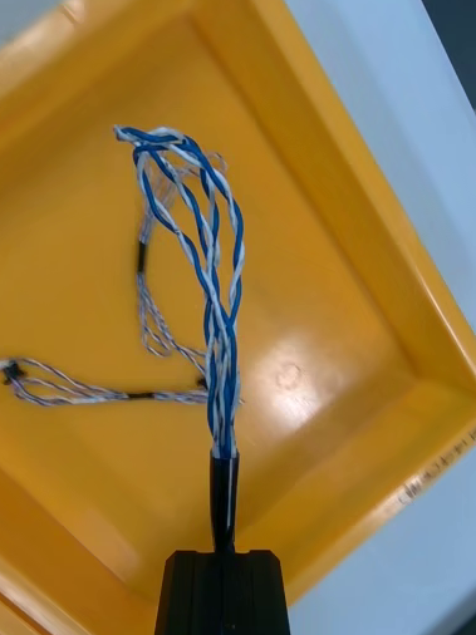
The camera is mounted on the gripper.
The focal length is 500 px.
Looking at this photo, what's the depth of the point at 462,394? 347 mm
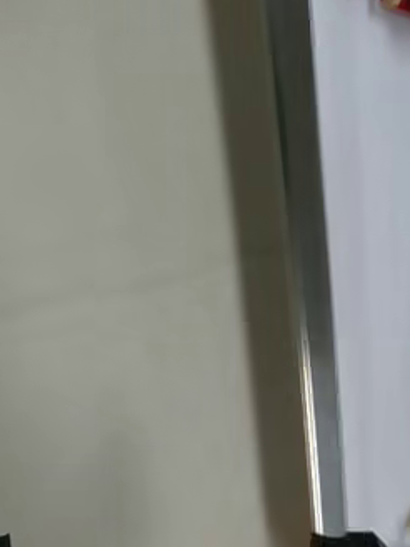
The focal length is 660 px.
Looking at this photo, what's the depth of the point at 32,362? 199 mm
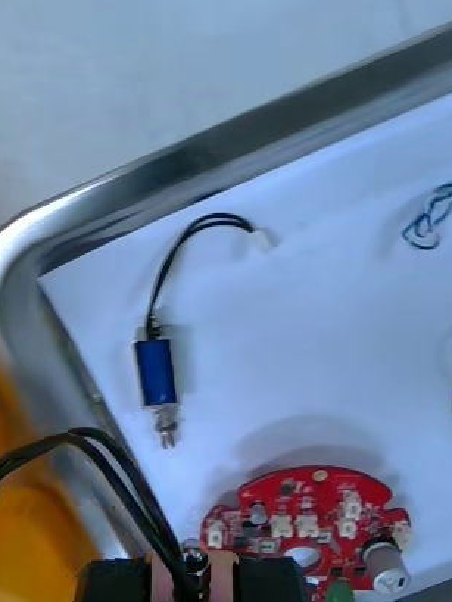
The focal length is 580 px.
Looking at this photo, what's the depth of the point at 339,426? 247 mm
